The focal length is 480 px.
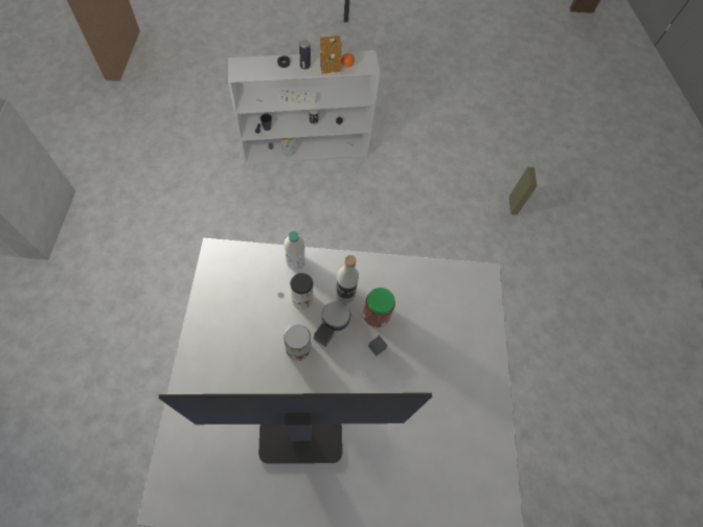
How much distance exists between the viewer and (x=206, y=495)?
118.4 cm

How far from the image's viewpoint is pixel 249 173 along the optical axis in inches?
110.77

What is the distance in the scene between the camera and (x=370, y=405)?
3.183 feet

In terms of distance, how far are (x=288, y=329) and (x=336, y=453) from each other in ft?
1.130

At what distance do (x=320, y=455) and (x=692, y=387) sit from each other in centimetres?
207.1

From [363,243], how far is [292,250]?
1285mm

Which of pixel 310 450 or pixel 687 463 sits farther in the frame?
pixel 687 463

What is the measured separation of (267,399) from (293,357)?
0.426 meters

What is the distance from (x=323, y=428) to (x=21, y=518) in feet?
5.245

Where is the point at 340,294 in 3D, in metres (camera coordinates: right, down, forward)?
(-0.034, 0.091, 1.402)

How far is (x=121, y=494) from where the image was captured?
199.0cm

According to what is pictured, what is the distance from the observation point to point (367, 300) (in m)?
1.335

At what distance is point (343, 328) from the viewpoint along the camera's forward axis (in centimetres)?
140.7

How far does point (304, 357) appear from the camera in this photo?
134.4 centimetres

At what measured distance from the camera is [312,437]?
125.9 cm

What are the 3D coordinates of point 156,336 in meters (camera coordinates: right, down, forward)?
(-0.976, 0.364, 2.318)

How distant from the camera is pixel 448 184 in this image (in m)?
2.873

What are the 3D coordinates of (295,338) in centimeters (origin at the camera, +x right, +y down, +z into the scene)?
(-15.2, 20.2, 127.6)

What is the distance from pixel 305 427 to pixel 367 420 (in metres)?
0.173
